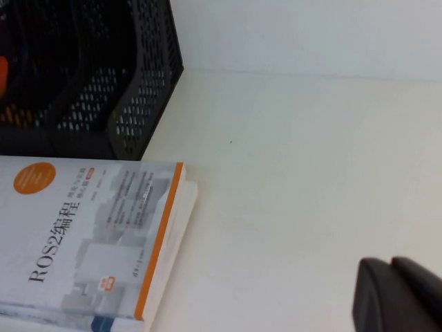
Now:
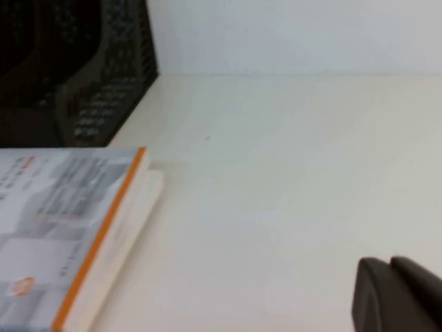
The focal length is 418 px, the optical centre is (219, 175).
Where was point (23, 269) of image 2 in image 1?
[105, 270]
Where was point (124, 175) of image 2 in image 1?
[168, 190]
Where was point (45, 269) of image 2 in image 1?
[122, 270]
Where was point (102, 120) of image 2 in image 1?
[141, 127]
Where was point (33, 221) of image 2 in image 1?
[105, 230]
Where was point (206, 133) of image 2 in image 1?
[228, 136]
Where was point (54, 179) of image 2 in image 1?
[114, 191]
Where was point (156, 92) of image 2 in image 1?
[181, 88]
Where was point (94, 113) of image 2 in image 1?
[136, 124]
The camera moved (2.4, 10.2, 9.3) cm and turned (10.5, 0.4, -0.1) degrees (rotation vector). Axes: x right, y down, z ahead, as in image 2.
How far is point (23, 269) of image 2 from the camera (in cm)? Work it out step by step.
Same point in image 1: (105, 270)
Lens distortion: small
Corrected for the turn = (105, 270) rotated by (-10.5, -0.4, 0.1) degrees = (94, 355)
Parallax in y = 355 − 269 = 86 px
Pixels from centre = 355 − 175 = 180 px
Depth = (focal length × move down − pixels from centre × move ahead) ÷ parallax = (418 × 10.2 − 180 × 9.3) ÷ 86 = (4263.6 − 1674) ÷ 86 = 2589.6 ÷ 86 = 30.1 cm
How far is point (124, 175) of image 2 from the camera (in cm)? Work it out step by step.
Same point in image 1: (168, 190)
Lens distortion: small
Corrected for the turn = (168, 190) rotated by (-10.5, -0.4, 0.1) degrees = (164, 268)
Parallax in y = 268 − 175 = 93 px
Pixels from centre = 268 − 175 = 93 px
Depth = (focal length × move down − pixels from centre × move ahead) ÷ parallax = (418 × 10.2 − 93 × 9.3) ÷ 93 = (4263.6 − 864.9) ÷ 93 = 3398.7 ÷ 93 = 36.5 cm
